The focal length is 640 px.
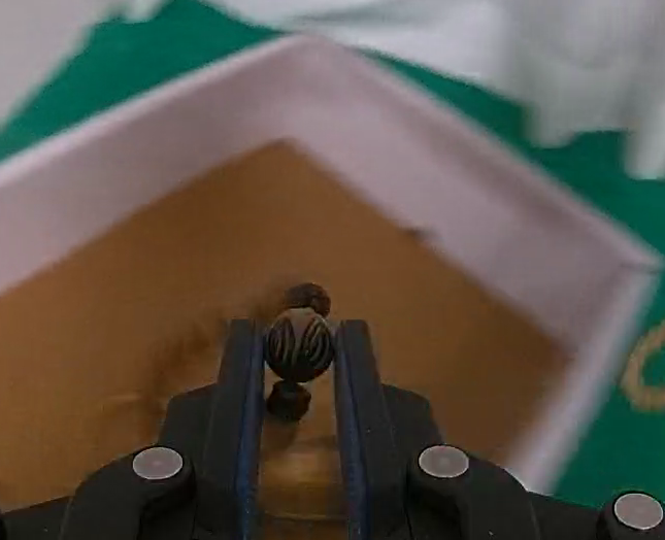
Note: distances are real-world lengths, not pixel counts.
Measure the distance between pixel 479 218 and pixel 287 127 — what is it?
17.9cm

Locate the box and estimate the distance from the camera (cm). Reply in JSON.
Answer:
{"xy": [134, 156], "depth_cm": 40.0}

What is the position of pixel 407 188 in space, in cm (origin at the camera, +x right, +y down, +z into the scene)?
(5.6, -6.1, 47.2)

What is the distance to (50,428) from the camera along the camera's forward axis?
331 millimetres

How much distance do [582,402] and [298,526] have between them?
164mm

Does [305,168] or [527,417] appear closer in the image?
[527,417]

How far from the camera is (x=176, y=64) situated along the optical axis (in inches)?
21.86

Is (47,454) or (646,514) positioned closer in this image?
(646,514)

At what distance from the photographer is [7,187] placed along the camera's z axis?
324mm

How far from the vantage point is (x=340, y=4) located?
58.7cm

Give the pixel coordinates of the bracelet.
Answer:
[296, 346]

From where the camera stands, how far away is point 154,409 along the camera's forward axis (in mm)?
356

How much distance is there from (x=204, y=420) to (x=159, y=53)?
539 mm

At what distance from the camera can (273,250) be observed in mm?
446

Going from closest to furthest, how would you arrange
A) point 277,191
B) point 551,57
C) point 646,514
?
point 646,514 < point 277,191 < point 551,57

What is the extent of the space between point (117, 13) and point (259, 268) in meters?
0.35

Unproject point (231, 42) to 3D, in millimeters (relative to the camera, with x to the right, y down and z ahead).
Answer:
(-98, -221, 589)

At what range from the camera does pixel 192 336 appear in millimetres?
391

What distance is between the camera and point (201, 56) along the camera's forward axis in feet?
1.87
